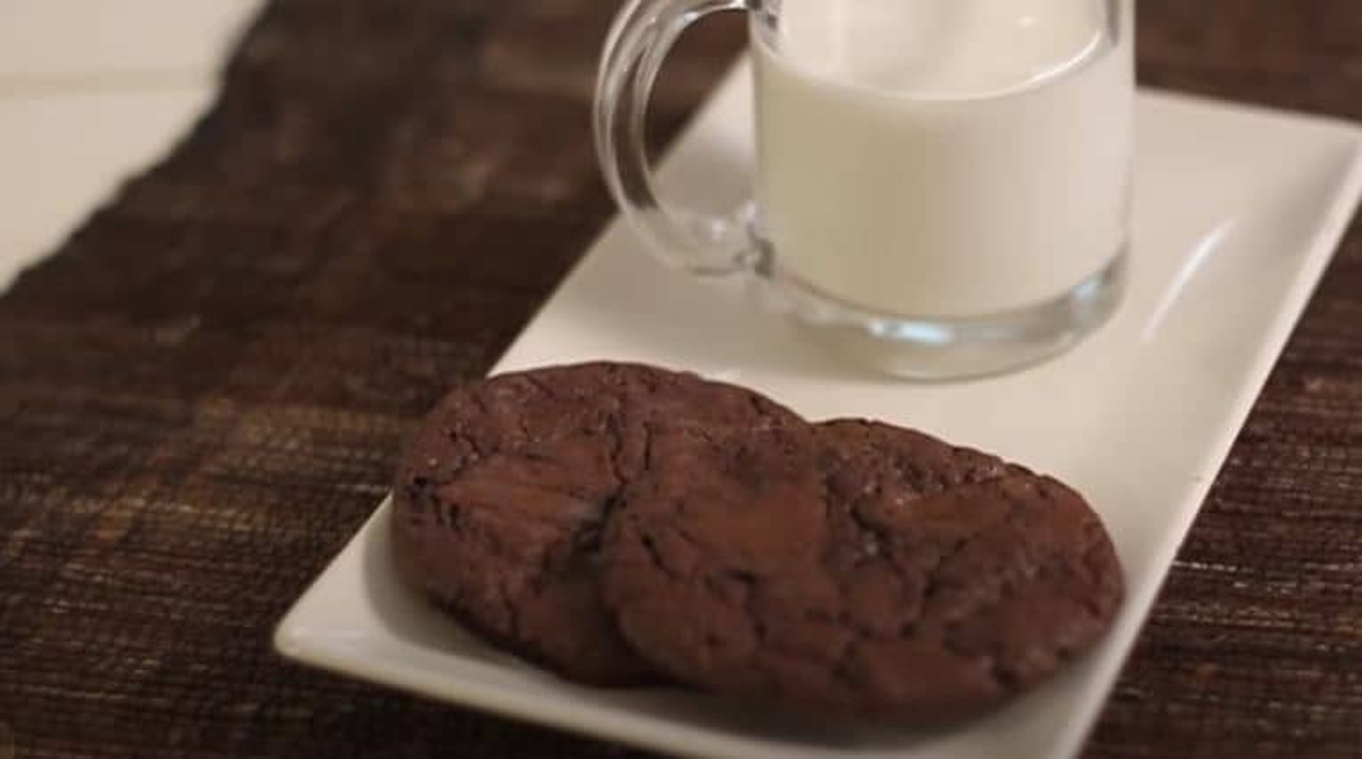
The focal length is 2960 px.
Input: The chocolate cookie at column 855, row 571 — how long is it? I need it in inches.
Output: 3.5 inches
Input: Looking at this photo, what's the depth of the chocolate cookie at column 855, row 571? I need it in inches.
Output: 19.8 inches
